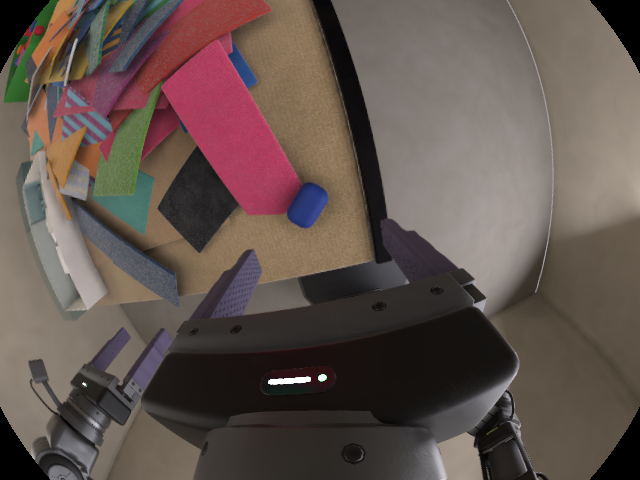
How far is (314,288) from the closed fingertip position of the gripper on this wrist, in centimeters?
94.3

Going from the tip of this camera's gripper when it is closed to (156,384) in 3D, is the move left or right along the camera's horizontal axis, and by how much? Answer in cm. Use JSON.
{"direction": "left", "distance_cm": 5.1}

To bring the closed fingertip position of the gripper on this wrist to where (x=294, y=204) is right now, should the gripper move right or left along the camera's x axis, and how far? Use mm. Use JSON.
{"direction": "left", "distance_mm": 48}

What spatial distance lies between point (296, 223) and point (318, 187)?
0.082 m

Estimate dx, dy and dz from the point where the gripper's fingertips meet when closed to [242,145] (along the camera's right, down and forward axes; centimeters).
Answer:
(-14.2, -18.0, 17.2)

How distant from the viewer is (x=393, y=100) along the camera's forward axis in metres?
0.986

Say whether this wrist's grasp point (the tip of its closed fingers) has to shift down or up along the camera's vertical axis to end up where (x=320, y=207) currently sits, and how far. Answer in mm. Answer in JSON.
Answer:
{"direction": "up", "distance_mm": 68}

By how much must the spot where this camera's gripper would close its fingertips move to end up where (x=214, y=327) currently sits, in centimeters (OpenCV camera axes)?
(-4.0, 2.7, -11.3)

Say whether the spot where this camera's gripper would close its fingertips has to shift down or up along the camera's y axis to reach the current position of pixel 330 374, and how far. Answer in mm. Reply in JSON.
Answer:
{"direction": "down", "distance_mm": 26}

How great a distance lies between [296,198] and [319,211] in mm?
51

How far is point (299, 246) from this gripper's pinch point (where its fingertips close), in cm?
30.5

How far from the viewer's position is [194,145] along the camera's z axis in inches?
15.51

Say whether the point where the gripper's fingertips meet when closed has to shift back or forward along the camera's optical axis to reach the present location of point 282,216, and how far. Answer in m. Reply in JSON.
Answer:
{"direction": "forward", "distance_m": 0.277}

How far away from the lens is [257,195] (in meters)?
0.429

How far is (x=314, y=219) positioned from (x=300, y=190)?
0.063m

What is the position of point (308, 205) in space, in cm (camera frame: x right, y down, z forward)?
(-2.2, -6.5, 40.4)

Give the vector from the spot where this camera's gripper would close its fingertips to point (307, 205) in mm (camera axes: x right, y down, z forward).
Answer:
(-22, -71, 218)

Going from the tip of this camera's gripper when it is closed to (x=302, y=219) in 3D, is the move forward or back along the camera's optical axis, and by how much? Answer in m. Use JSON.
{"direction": "forward", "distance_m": 0.228}

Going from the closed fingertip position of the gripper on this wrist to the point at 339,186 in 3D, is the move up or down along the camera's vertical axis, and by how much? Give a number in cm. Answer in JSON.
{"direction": "up", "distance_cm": 11.7}

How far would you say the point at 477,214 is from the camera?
121.1 cm
